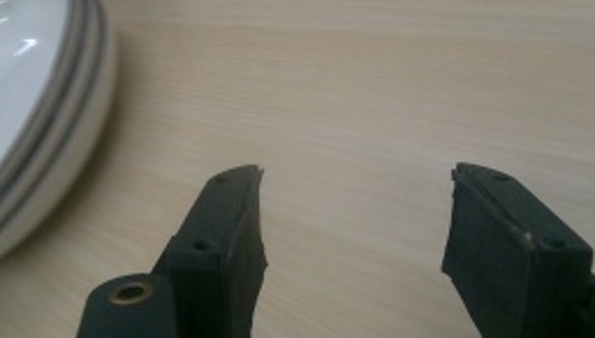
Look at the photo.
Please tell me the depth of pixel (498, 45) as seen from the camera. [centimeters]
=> 17
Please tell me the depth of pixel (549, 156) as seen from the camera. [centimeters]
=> 15
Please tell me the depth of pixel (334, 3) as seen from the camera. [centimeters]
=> 22
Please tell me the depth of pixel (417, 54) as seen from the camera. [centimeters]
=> 19
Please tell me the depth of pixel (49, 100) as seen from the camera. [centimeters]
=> 21
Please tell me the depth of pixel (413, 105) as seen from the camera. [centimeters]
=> 18
